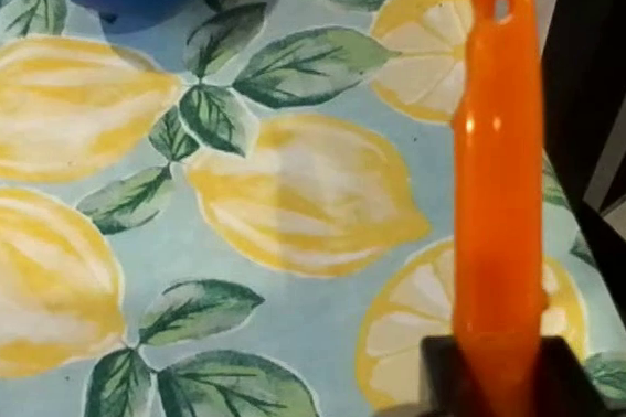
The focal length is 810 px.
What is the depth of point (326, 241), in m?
0.288
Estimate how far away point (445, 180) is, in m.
0.296
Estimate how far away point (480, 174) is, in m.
0.152
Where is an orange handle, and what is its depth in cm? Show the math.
Position in the image: (497, 124)
Opposite edges: (456, 208), (541, 208)
Apparent span = 541 - 456 = 85 px
True span ~ 1.6 cm
Depth = focal length * true span / apparent span = 810 * 1.6 / 85 = 15.2 cm
